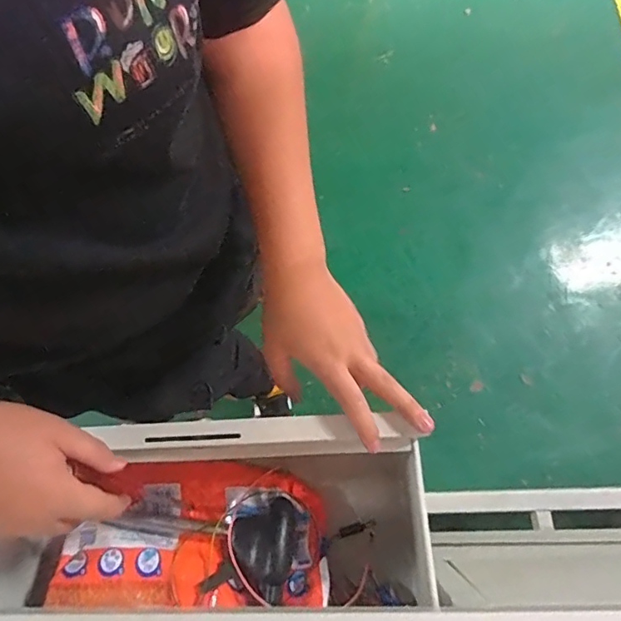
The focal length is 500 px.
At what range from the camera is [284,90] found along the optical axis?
39.9cm

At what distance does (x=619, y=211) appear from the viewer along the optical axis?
1.45 m

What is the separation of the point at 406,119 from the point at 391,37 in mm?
322

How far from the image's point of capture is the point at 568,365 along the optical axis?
137.8 centimetres

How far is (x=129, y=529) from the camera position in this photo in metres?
0.50

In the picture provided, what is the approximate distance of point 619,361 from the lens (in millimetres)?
1380

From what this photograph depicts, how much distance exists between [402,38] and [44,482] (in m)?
1.71

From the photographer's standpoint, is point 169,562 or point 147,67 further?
point 169,562

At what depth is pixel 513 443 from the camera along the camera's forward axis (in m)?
1.31

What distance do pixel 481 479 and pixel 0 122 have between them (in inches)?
50.95

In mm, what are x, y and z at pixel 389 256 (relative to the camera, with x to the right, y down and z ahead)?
(218, -155, 1433)

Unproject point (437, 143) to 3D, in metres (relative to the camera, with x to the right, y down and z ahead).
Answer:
(0.381, -0.510, 1.527)

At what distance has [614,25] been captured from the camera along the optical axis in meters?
1.59

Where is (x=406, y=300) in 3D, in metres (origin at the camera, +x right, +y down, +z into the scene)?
(0.259, -0.032, 1.407)

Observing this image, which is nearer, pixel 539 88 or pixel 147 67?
pixel 147 67

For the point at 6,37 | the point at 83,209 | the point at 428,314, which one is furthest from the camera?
the point at 428,314

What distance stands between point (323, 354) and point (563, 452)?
1096 millimetres

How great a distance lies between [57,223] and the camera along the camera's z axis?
0.886ft

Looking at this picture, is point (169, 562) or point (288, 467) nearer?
point (169, 562)

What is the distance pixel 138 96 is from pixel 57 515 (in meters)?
0.28

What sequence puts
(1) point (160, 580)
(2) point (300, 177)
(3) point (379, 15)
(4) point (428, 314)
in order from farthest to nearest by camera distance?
(3) point (379, 15)
(4) point (428, 314)
(1) point (160, 580)
(2) point (300, 177)

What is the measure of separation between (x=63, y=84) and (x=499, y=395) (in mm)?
1321

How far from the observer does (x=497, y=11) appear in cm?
163.4
